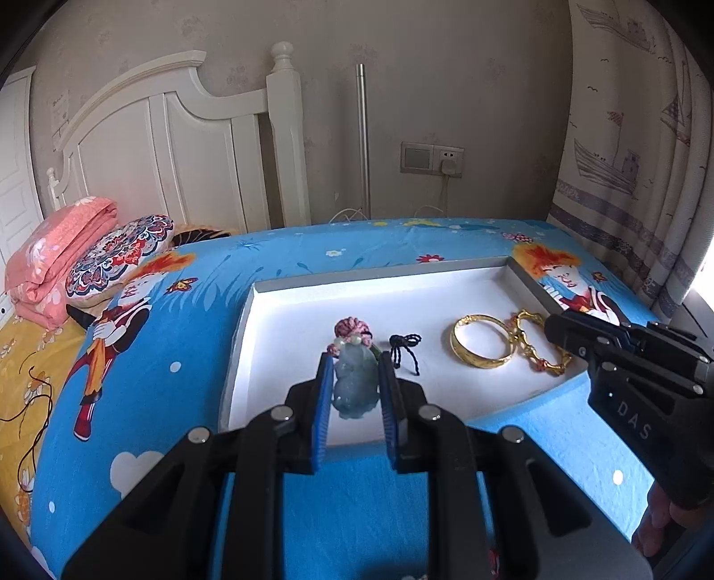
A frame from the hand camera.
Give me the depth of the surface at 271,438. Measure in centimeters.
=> ~6.3 centimeters
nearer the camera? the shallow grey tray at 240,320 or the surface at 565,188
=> the shallow grey tray at 240,320
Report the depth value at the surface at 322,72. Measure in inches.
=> ~21.9 inches
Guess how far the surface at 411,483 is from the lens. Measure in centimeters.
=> ~14.0 centimeters
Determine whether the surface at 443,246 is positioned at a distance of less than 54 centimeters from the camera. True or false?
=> true
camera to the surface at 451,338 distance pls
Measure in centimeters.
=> ~22.9 centimeters
